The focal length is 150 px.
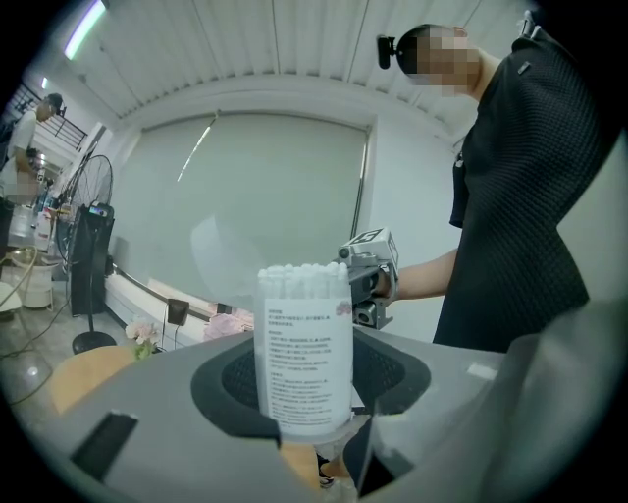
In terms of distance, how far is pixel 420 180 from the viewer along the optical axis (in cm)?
99.8

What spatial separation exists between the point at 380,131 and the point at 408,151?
12.13 inches

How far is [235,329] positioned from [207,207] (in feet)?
3.482

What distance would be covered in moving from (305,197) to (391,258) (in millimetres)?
1105

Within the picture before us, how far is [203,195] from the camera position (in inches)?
44.69

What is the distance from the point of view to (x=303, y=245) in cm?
116.6

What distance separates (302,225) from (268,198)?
371 millimetres

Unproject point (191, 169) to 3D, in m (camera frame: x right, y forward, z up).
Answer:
(-1.248, 1.152, 0.847)

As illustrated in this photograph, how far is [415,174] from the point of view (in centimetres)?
100.1

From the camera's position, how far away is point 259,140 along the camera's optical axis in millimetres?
1219

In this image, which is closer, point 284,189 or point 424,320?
point 424,320

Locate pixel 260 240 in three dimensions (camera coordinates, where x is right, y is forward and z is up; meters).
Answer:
(-0.424, 1.142, 0.095)

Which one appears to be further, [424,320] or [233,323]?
[233,323]

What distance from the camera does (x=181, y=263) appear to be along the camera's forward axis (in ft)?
3.483

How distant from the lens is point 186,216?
1104 millimetres

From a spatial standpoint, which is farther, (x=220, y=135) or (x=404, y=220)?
(x=220, y=135)

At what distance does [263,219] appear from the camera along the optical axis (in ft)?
3.797

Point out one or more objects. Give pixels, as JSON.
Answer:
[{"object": "printed label", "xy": [305, 355]}]
